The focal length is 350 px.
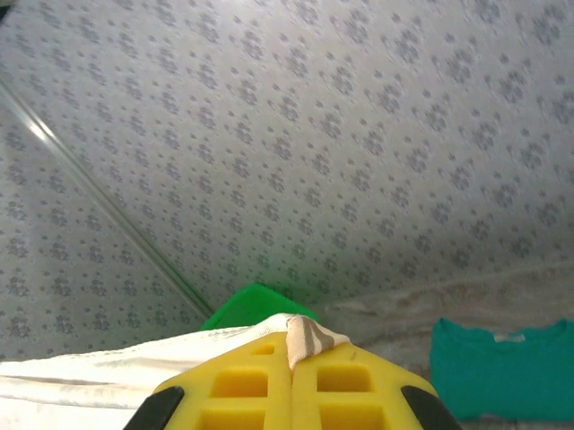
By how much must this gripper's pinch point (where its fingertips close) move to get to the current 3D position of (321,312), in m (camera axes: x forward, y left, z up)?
(0.820, -0.086, -0.217)

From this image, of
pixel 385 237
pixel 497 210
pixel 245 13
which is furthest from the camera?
pixel 385 237

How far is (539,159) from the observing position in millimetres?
589

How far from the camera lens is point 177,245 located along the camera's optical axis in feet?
3.34

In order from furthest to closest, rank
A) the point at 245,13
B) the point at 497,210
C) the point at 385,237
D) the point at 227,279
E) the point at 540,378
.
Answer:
the point at 227,279
the point at 385,237
the point at 497,210
the point at 245,13
the point at 540,378

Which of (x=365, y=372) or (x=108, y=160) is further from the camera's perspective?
(x=108, y=160)

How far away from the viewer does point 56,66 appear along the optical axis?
762 mm

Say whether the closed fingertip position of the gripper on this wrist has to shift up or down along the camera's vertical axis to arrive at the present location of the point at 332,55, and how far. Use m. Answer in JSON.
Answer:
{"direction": "up", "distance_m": 0.306}

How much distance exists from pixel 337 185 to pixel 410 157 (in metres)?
0.16

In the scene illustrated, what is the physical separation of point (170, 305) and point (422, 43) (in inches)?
36.89

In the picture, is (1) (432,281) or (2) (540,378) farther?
(1) (432,281)

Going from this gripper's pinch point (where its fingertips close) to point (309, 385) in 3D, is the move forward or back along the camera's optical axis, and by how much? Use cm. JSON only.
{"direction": "back", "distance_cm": 2.9}

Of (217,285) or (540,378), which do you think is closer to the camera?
(540,378)

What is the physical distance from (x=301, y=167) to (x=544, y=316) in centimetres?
51.8

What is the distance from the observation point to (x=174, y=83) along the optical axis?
27.85 inches

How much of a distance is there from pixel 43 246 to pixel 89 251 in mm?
105

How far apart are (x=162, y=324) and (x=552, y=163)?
1.00m

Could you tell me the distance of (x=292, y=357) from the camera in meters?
0.07

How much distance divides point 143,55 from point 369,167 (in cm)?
49.9

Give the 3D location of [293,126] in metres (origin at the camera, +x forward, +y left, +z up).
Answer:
(0.688, -0.011, 0.174)

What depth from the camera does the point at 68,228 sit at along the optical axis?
87.3cm

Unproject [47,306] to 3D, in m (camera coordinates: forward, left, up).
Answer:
(0.789, 0.549, -0.208)

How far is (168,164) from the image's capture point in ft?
2.75

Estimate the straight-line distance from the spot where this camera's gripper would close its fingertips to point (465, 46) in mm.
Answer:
587

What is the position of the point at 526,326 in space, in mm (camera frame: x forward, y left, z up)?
(601, -412, -193)

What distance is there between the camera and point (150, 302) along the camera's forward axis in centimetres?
100.3

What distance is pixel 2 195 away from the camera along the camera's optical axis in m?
0.78
